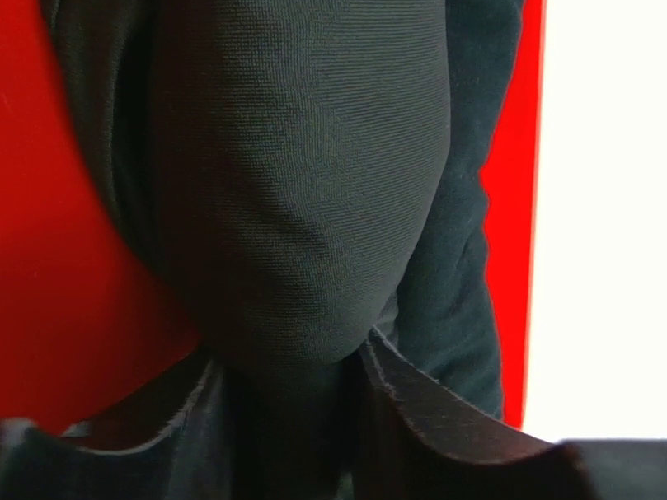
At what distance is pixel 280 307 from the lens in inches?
3.95

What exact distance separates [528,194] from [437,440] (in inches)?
6.94

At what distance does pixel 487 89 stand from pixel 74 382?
0.450 ft

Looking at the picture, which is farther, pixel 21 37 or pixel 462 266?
pixel 462 266

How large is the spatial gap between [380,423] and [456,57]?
0.107 m

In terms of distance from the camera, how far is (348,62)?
9.2cm

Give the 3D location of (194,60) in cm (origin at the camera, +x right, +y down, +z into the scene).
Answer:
(-2.3, -3.1, 8.6)

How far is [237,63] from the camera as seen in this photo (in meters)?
0.085

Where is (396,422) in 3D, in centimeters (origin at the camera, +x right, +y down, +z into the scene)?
(0.9, 2.6, 8.0)

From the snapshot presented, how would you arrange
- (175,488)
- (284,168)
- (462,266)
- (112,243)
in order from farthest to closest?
(462,266), (112,243), (284,168), (175,488)

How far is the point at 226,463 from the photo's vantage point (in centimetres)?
11.5

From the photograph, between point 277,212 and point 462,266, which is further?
point 462,266

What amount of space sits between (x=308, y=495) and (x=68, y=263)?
75 millimetres

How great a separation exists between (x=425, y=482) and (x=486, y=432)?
1.5cm

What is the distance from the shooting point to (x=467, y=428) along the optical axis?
7.5cm

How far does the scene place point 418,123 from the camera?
0.104 m

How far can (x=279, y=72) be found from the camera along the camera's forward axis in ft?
0.286

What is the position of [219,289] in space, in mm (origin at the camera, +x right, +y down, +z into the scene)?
(-22, 8, 100)

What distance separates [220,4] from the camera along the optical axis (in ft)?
0.271

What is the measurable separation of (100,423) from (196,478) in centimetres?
1.9

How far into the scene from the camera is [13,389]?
0.100 metres

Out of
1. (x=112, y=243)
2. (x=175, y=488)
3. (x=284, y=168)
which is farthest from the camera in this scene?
(x=112, y=243)

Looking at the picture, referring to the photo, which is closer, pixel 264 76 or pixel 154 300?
pixel 264 76
